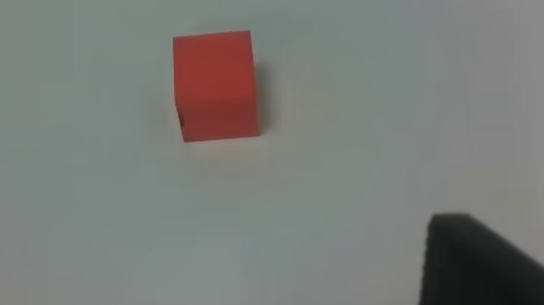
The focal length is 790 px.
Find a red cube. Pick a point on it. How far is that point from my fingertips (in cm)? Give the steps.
Where the fingertips would meet: pixel (176, 258), depth ≈ 12.0 cm
Red cube: pixel (216, 85), depth ≈ 36.7 cm
Ahead = object depth - fingertip depth = 36.7 - 12.0 = 24.7 cm
Right of the fingertips ≈ 2.4 cm
Down from the fingertips ≈ -1.9 cm
Total distance = √(ahead² + right² + down²) = √(24.7² + 2.4² + (-1.9)²) = 24.9 cm
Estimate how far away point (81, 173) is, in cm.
39.1
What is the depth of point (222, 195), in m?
0.374
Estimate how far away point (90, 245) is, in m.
0.366
